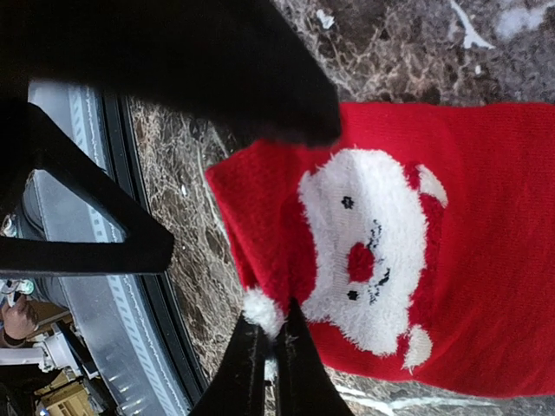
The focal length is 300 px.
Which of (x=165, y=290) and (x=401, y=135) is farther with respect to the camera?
(x=165, y=290)

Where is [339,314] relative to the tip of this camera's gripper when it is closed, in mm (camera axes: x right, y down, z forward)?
(21, 3, 7)

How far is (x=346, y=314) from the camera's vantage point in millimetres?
87

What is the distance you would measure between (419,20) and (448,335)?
0.301ft

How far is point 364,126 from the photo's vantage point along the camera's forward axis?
0.076m

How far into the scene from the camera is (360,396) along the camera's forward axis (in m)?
0.108

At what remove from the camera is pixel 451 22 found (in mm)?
60

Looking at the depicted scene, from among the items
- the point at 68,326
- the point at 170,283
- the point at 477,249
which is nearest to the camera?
the point at 477,249

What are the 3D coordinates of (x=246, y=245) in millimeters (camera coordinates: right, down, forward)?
(-5, 9, 70)

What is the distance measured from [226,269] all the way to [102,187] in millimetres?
74

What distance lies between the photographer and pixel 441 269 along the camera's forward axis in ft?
0.237

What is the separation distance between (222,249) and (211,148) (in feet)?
0.156

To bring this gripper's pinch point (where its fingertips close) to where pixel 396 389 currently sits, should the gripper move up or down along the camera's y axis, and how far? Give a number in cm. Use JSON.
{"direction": "down", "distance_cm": 4.2}

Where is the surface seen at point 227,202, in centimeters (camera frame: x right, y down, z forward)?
(-0.9, -0.1, 6.8)

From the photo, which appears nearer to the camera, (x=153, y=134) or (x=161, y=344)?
(x=153, y=134)

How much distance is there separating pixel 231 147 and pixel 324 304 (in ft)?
0.238

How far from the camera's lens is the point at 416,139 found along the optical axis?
70mm

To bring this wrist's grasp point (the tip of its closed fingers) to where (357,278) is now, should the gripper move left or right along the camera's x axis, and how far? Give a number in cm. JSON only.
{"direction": "right", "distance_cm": 2.5}

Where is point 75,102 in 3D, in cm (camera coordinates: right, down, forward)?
(-18.4, -10.1, 22.9)

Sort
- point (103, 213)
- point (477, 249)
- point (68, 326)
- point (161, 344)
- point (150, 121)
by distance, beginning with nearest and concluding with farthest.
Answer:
point (477, 249) → point (103, 213) → point (150, 121) → point (161, 344) → point (68, 326)

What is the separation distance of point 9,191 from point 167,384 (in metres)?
0.233

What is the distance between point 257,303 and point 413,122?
61 mm

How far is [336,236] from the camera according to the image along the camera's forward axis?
84mm

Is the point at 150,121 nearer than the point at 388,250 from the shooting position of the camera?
No

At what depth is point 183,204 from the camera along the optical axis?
0.499 feet

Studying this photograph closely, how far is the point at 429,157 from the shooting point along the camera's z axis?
6.9 centimetres

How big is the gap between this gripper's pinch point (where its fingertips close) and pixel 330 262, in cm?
2.3
